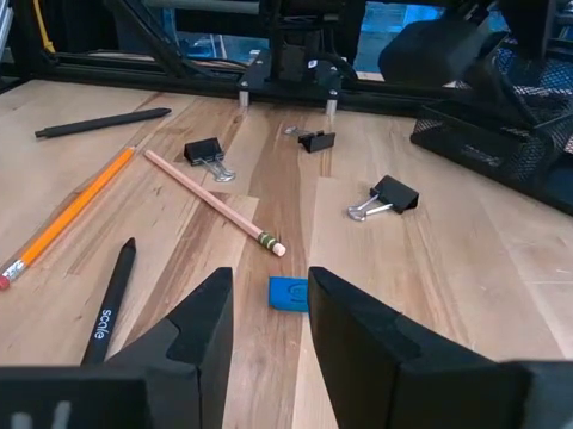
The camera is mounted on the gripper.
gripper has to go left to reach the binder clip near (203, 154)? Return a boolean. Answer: True
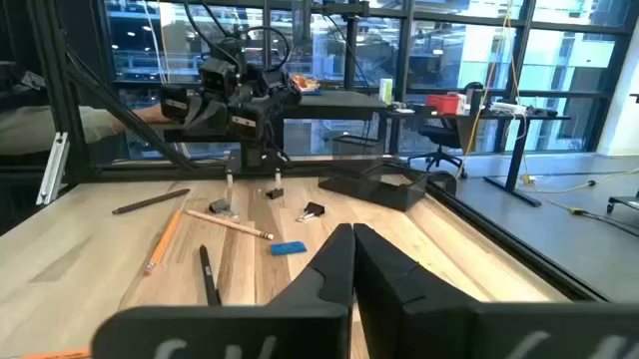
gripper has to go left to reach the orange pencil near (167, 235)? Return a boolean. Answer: True
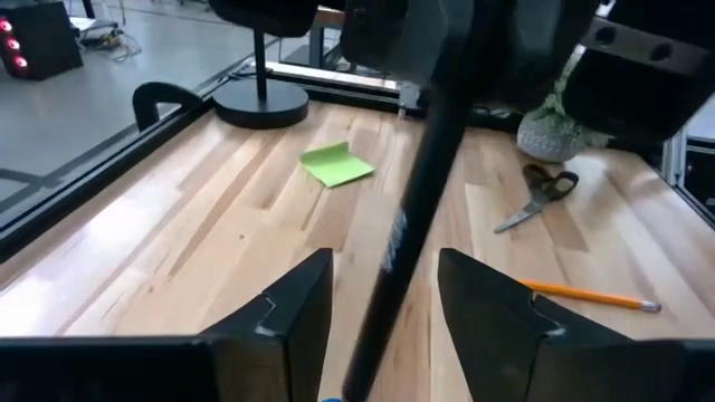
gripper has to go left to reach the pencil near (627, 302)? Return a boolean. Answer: False
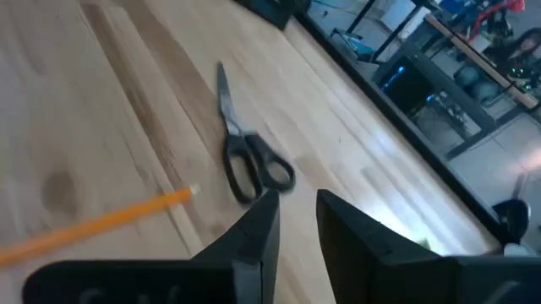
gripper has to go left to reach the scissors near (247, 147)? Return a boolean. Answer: True
